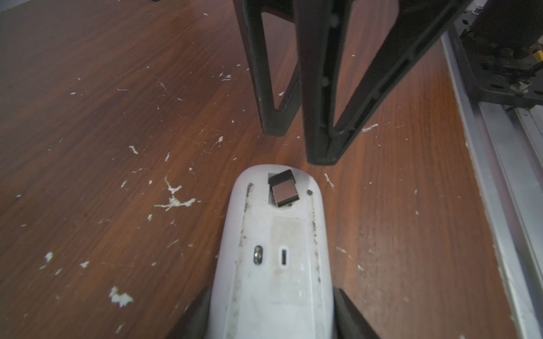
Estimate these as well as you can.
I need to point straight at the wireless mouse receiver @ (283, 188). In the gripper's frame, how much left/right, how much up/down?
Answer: 0.7 centimetres to the right / 3.4 centimetres up
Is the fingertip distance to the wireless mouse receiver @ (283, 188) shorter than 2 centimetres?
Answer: no
